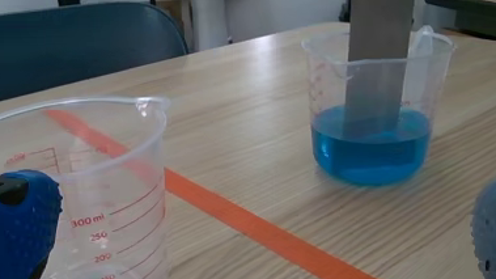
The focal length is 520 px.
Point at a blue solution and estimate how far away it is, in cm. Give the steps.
Pixel: (384, 157)
Edges: (313, 145), (426, 147)
Size in pixels = √((426 - 313)² + (147 - 145)²) = 113 px
Actual size ≈ 7.3 cm
Distance = focal length × actual size / size in pixels = 520 × 7.3 / 113 = 33.6 cm
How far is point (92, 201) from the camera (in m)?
0.187
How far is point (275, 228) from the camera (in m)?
0.302
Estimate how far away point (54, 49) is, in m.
0.651
